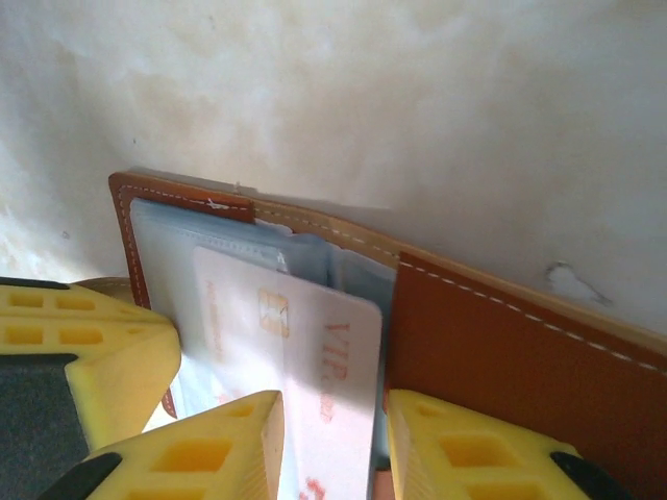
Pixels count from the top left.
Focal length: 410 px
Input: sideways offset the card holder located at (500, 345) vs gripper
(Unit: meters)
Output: 0.030 meters right.
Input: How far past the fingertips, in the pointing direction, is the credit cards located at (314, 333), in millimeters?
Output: 7 millimeters.
